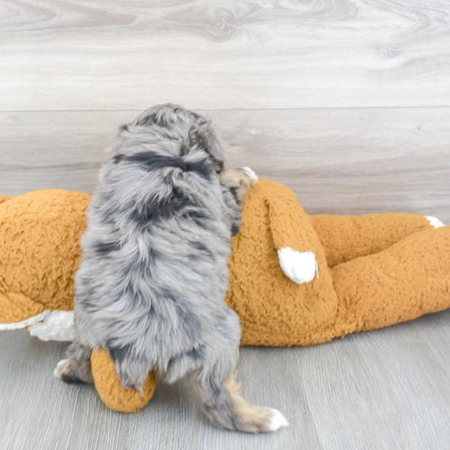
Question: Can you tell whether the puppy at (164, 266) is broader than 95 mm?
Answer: yes

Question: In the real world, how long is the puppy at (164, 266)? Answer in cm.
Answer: 32.3

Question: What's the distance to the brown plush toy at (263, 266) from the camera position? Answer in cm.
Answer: 79.8

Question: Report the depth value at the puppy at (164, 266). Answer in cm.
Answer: 70.2

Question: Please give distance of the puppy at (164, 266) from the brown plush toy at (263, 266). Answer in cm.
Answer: 14.5

